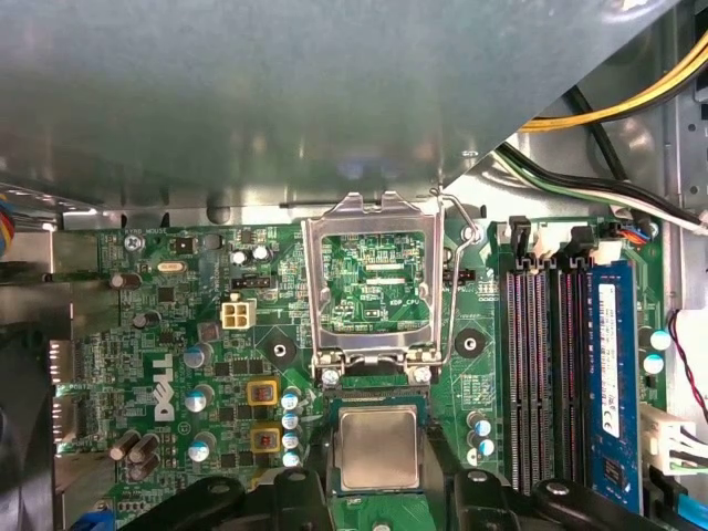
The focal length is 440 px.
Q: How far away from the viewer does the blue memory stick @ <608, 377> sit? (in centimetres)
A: ~15.6 centimetres
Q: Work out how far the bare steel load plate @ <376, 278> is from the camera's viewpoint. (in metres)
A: ~0.174 metres
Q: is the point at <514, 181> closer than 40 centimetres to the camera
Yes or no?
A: yes
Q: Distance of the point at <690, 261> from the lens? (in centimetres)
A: ~18.3 centimetres
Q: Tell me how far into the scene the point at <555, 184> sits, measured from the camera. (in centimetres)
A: ~17.1 centimetres
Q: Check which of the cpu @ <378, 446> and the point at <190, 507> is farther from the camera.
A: the cpu @ <378, 446>
